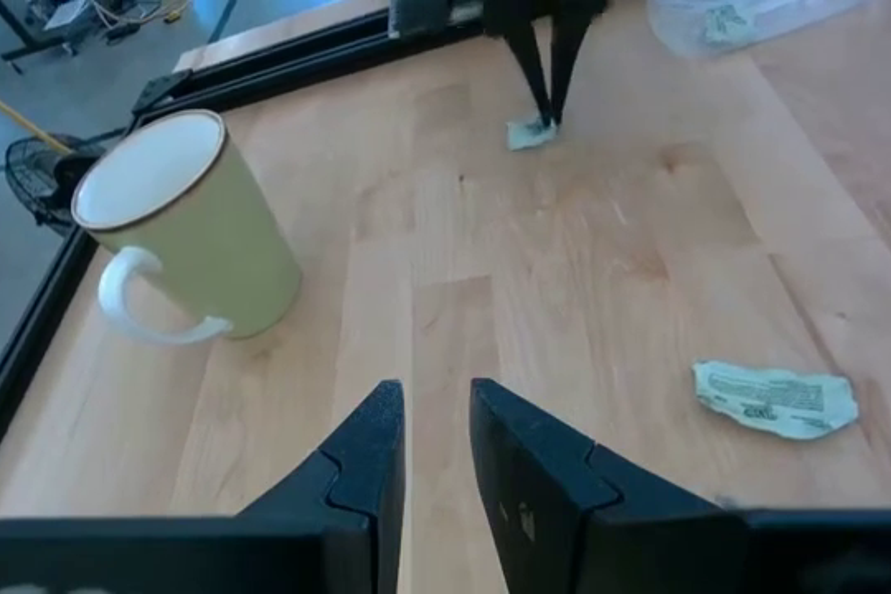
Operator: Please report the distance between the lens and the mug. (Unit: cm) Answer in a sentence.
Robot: The camera depth at the mug is 26.1 cm.
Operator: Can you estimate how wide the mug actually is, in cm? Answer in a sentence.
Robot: The physical width of the mug comes out to 9.8 cm.
